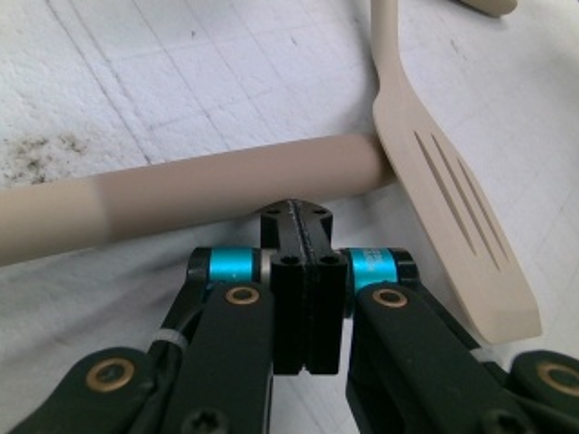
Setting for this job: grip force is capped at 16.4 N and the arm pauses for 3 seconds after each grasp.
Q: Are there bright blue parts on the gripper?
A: Yes, on both sides.
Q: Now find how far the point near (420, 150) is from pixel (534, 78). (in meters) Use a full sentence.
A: distance from pixel (534, 78) to the point near (420, 150) is roughly 0.218 m
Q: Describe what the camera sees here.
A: A black gripper with bright blue parts reaches in from the bottom over a white, marked surface. In front of it lie a thick tan and brownish cylinder and a beige slotted turner. Part of another beige object shows at the top right edge, and there are dark specks on the surface at the left.
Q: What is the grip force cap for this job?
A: 16.4 N
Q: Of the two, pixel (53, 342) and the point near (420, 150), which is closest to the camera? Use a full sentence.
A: When pixel (53, 342) and the point near (420, 150) are compared by distance to the camera, the closer is pixel (53, 342).
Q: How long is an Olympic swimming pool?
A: 50 metres
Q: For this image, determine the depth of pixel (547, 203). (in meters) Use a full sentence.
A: In camera coordinates, pixel (547, 203) has a depth of 0.227 m.
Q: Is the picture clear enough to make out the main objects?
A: Yes, it is a little soft and grainy, but the main objects are easy to make out.
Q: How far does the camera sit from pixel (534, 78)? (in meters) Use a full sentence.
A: The distance between the lens and pixel (534, 78) is 0.299 m.
